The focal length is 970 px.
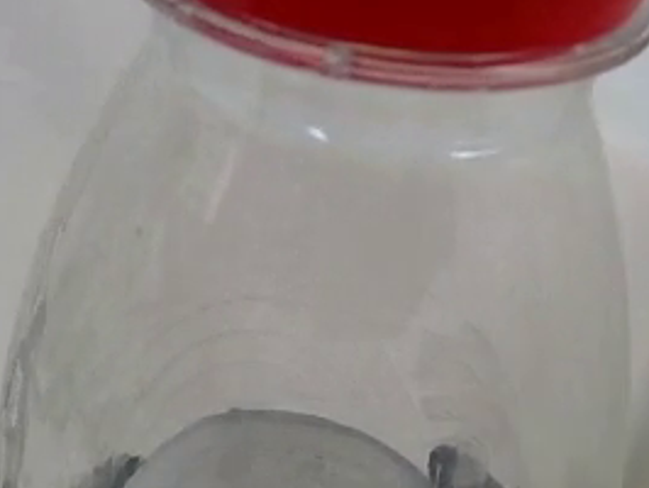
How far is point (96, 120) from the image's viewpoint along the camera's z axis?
71.9 centimetres

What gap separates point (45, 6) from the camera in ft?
2.273

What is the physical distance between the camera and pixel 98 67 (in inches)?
27.93

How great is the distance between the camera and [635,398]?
2.854ft
